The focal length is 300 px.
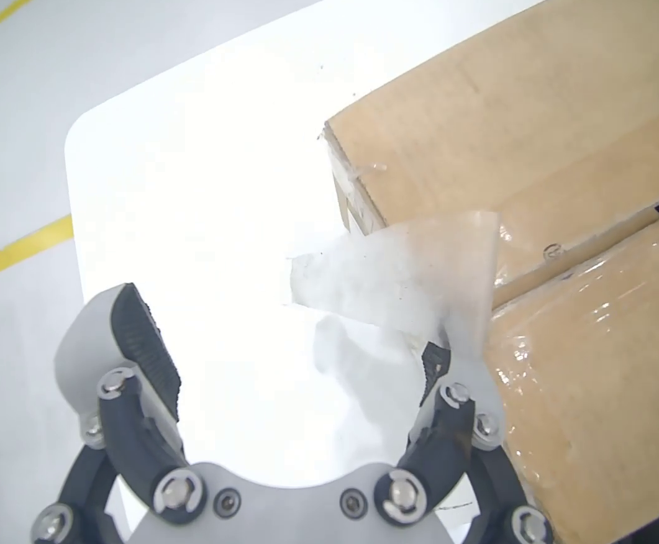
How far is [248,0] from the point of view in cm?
112.0

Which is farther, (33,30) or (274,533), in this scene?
(33,30)

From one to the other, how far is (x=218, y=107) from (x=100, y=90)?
48.35 inches

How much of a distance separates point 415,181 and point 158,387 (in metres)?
0.143

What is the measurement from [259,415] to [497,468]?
10.70 inches

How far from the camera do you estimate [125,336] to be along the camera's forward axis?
0.081 m

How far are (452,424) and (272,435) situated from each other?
0.270m

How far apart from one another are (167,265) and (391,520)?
355mm

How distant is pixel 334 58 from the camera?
0.356m

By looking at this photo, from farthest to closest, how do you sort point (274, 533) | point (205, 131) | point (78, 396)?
point (205, 131)
point (78, 396)
point (274, 533)

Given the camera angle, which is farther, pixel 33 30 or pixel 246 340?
pixel 33 30

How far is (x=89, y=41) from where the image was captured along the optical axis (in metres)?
1.165

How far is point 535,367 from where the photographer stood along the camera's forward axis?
0.437 ft

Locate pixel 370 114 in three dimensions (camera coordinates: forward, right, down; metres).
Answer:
(0.162, 0.021, -0.082)

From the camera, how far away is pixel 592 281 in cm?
13.8

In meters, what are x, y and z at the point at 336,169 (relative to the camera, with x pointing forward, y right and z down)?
(0.179, 0.004, -0.060)

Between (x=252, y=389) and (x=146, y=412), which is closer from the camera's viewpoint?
(x=146, y=412)

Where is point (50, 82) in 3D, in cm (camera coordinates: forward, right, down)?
(115.2, -122.8, -85.6)

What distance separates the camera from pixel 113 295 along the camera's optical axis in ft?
0.282

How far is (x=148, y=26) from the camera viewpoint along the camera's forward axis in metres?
1.145

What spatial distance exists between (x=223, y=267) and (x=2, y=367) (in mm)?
1433

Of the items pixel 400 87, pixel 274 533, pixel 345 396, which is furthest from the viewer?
pixel 345 396

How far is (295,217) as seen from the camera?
0.331m
